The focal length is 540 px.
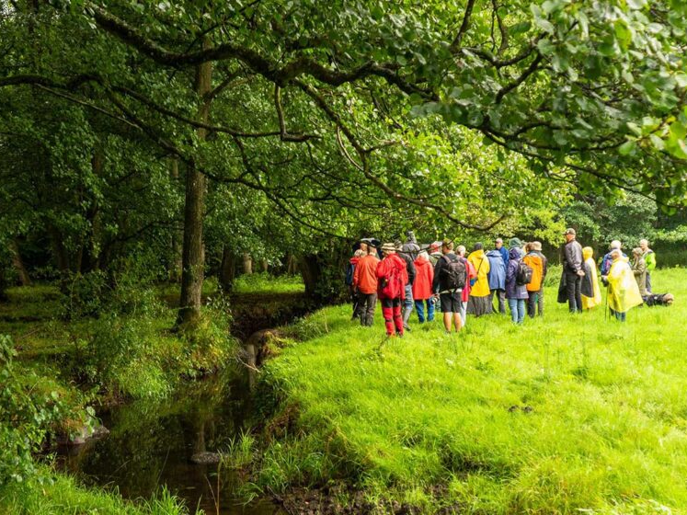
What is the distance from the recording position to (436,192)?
6262 mm

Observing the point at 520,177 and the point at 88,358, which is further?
the point at 88,358

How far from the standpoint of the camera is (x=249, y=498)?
249 inches

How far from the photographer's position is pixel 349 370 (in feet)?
29.4

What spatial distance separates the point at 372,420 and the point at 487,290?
693 cm

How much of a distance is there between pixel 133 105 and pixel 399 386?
5.80 metres

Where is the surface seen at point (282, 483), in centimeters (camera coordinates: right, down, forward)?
(-71, 271, 652)

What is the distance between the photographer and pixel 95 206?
13.8 meters

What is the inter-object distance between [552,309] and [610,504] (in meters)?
10.3

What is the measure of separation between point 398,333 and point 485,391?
455 centimetres

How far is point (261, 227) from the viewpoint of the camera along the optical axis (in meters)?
16.7

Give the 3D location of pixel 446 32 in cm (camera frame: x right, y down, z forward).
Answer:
(110, -238, 560)

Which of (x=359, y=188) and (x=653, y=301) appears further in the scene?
(x=653, y=301)

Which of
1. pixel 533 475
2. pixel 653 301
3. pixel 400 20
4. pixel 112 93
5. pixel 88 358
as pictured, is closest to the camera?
pixel 400 20

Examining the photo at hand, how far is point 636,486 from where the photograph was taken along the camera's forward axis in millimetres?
4337

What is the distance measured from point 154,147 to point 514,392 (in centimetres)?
1028

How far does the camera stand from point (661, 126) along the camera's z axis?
2393mm

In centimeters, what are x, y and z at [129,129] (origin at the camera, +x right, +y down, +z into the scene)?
(-494, -298, 1296)

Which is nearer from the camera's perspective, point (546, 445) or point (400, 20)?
point (400, 20)

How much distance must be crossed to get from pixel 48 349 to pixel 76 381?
1.08 meters

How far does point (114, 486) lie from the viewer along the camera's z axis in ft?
21.9

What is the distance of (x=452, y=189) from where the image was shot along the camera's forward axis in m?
6.76

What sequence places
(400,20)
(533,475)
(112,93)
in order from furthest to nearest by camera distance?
(112,93)
(533,475)
(400,20)
